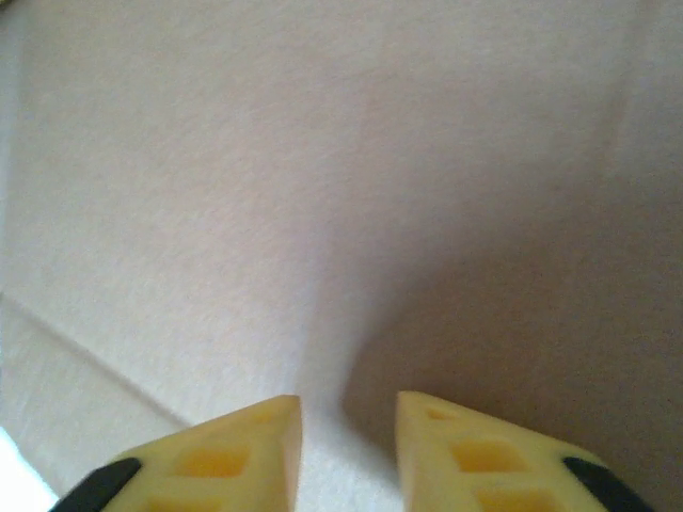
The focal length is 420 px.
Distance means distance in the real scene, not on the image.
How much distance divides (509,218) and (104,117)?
138 millimetres

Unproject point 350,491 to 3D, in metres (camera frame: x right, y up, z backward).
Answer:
(0.002, -0.057, -0.104)

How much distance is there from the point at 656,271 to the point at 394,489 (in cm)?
7.1

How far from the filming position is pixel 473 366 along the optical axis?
89mm

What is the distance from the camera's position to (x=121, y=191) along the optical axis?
14.2cm

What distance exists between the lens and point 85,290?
154 millimetres

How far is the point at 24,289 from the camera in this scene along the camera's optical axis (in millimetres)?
175

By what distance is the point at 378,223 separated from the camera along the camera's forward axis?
0.098 m

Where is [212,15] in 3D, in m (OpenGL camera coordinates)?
(-0.037, 0.070, -0.119)

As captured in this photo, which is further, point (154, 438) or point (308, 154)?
point (154, 438)

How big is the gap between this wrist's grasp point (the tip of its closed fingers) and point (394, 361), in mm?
16

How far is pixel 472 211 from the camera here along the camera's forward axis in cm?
8.8

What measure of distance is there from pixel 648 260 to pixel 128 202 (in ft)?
0.469

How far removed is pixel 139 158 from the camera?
137 millimetres

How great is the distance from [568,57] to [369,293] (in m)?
0.062

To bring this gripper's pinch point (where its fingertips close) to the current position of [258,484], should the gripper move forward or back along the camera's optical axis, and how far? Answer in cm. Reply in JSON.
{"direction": "back", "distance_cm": 3.6}

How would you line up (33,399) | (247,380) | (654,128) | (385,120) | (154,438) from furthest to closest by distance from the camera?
(33,399), (154,438), (247,380), (385,120), (654,128)

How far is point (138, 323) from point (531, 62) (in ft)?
0.441

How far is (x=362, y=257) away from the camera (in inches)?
3.93

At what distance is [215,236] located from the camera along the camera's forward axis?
0.122m

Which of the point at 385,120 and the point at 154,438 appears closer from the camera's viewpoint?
the point at 385,120

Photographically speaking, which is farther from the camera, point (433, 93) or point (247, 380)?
point (247, 380)

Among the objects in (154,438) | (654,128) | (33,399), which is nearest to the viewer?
(654,128)

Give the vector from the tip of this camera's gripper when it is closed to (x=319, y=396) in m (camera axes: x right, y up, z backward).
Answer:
(-0.008, 0.000, -0.014)

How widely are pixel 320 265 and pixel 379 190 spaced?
0.93 inches

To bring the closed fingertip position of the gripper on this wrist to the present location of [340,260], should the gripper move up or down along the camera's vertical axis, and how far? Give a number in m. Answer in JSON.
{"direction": "up", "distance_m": 0.034}

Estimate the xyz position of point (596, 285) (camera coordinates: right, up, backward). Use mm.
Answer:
(47, -5, -77)
